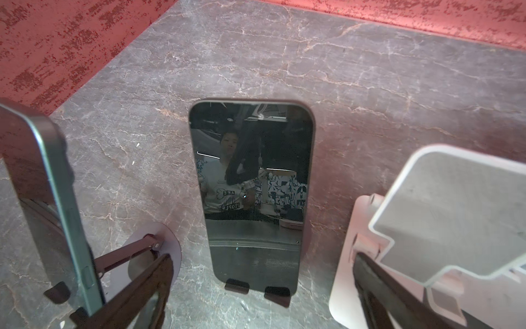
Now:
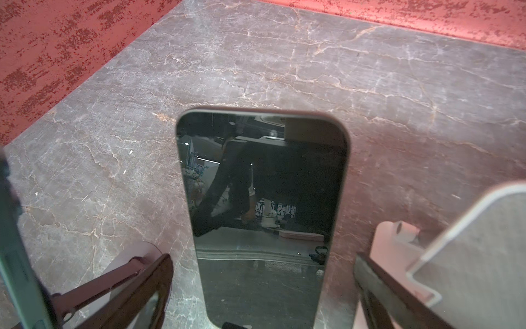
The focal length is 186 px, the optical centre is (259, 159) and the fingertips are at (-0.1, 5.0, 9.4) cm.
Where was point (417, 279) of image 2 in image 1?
[376, 229]
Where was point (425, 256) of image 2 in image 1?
[380, 209]
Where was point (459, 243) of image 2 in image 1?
[400, 195]
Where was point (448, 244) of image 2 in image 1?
[393, 197]
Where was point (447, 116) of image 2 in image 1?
[420, 104]
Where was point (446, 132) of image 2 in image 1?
[418, 118]
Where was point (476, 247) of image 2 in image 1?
[410, 197]
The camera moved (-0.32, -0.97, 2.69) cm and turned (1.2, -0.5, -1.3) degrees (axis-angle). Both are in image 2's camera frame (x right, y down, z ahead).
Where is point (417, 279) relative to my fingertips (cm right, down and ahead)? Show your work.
Match in image 1: (376, 229)
Lens distortion: small
With the camera's turn undone = (376, 229) rotated by (-1.2, 0.5, 1.3) degrees = (378, 237)
Shift in y = 237 - 279 = -42 px
Pixels from centre = 237 - 159 = 78 px
Depth = (focal length * move down - pixels from centre * move ahead) / shift = (186 * (-0.97) - 78 * 2.69) / (-42) = (-180.42 - 209.82) / (-42) = -390.24 / (-42) = 9.3 cm
Right of the camera: about 7.9 cm
Down from the camera: about 5.7 cm
Offset = (right, down, depth) - fingertips = (7.9, 5.7, 9.3) - (-0.1, 5.0, 9.4) = (8.0, 0.7, -0.1) cm
Between the fingers? no
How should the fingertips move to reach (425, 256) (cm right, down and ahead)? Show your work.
Match in image 1: (380, 209)
Lens distortion: small
With the camera's turn undone = (380, 209) rotated by (-1.2, 0.5, 1.3) degrees = (382, 216)
Shift in x = 382 - 425 = -43 px
Pixels from centre = 382 - 259 = 123 px
Depth = (focal length * move right - pixels from centre * move ahead) / shift = (186 * (-0.32) - 123 * 2.69) / (-43) = (-59.52 - 330.87) / (-43) = -390.39 / (-43) = 9.1 cm
Right of the camera: about 8.1 cm
Down from the camera: about 4.5 cm
Offset = (right, down, depth) - fingertips = (8.1, 4.5, 9.1) - (-0.1, 5.0, 9.4) = (8.2, -0.5, -0.3) cm
Between the fingers? no
